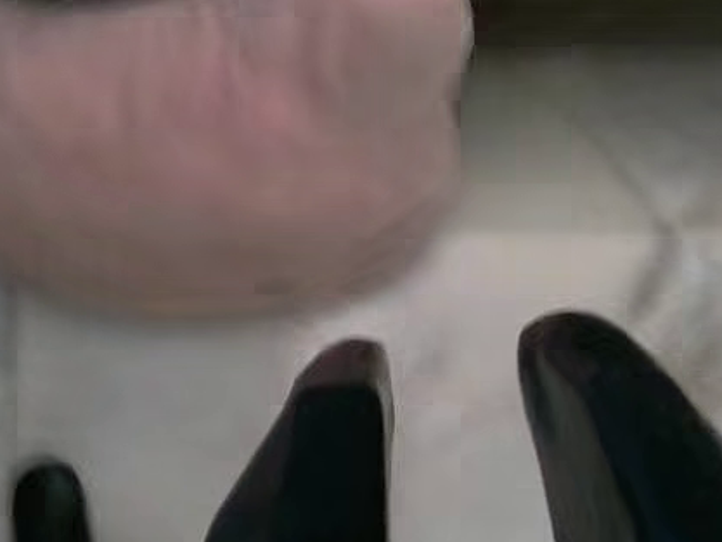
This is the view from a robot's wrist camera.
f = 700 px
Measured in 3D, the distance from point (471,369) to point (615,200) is 23 cm.
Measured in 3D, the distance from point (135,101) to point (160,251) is 10 cm.
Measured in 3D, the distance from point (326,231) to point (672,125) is 48 cm.
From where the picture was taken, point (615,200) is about 70 cm away.
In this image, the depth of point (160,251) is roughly 44 cm.
